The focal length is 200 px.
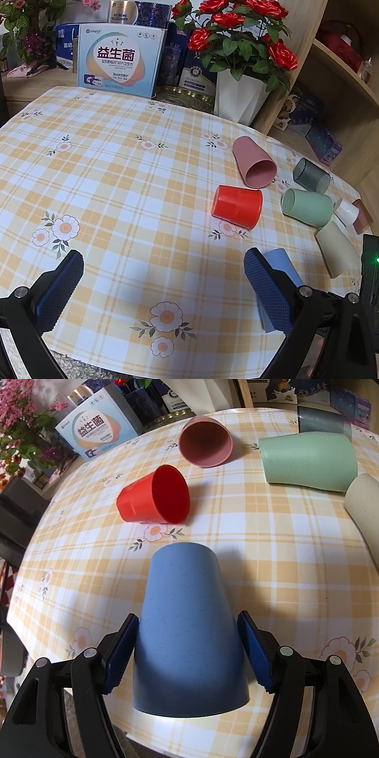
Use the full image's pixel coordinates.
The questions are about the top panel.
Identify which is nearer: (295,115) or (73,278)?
(73,278)

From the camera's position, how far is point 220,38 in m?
0.352

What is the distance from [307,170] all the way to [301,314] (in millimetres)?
468

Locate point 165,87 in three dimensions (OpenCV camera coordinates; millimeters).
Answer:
(-80, -386, 681)

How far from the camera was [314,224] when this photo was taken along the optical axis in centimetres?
35.7

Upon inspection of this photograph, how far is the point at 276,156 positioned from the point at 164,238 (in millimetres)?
422

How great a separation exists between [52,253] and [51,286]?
17.7cm

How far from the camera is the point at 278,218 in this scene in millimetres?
363

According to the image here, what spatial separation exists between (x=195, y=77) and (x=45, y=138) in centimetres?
60.2

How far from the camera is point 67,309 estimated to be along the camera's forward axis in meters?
0.163

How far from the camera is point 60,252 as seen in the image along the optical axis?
0.664 feet

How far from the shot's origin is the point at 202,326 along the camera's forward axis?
0.202 metres

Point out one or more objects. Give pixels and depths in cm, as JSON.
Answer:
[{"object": "blue cup", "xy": [282, 263], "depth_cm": 23.4}]

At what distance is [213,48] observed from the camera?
38.7 centimetres

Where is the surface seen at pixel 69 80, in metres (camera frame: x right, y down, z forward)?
(-0.442, -0.426, 0.575)

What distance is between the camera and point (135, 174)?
325mm

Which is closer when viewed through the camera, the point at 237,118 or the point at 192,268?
the point at 192,268

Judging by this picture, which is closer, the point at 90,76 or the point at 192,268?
the point at 192,268
